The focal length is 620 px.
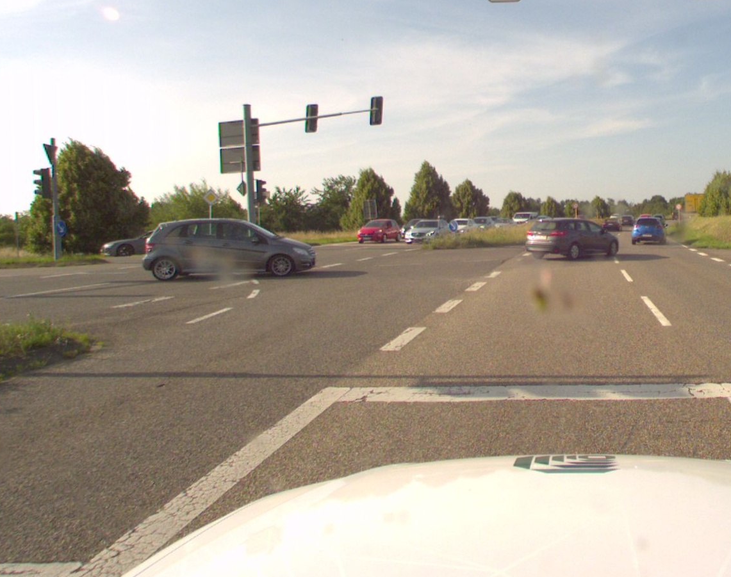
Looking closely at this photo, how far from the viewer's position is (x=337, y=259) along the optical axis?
83.3 feet

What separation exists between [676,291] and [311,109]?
81.4 feet

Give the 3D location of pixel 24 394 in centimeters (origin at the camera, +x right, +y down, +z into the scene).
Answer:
(-285, 88, 688)

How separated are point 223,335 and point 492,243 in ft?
77.6

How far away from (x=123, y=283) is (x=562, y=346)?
46.0 ft

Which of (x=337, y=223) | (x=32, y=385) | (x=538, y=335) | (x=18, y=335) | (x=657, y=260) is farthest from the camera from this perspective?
(x=337, y=223)

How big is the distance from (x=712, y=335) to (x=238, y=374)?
5414 mm

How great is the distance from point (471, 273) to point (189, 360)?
1047 cm

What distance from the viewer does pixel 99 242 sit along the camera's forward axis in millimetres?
48522

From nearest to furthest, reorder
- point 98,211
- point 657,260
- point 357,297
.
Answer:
1. point 357,297
2. point 657,260
3. point 98,211

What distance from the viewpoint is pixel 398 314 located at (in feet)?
34.1

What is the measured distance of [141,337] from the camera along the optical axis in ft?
31.4

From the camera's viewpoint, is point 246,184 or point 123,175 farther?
point 123,175

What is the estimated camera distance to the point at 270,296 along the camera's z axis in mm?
13921

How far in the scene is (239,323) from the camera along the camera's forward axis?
10.3 metres

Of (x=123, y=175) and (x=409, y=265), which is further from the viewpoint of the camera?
(x=123, y=175)

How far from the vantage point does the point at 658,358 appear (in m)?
6.19

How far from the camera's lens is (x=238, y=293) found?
1486 cm

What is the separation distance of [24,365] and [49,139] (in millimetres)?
22083

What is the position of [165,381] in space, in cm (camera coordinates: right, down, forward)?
(-177, 84, 695)

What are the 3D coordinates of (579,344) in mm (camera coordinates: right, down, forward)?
(2537, 692, 7159)

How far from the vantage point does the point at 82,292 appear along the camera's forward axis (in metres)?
16.6

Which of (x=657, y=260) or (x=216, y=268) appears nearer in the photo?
(x=216, y=268)
